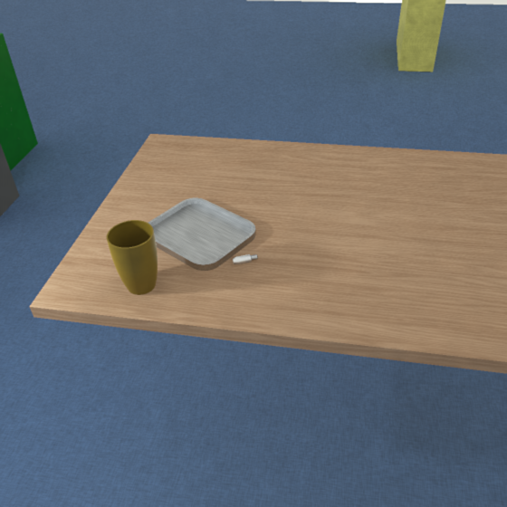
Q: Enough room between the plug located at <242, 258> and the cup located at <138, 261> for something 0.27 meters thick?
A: no
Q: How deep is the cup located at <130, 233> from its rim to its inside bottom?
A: 0.11 meters
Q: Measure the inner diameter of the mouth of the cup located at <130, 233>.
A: 0.07 meters
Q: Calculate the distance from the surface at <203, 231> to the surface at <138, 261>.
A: 0.22 meters
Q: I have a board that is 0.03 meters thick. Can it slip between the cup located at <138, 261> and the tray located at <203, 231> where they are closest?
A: yes
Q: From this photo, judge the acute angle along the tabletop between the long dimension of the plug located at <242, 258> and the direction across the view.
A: 15 degrees
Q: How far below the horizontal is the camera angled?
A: 40 degrees
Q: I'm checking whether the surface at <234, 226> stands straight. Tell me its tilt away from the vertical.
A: 89 degrees
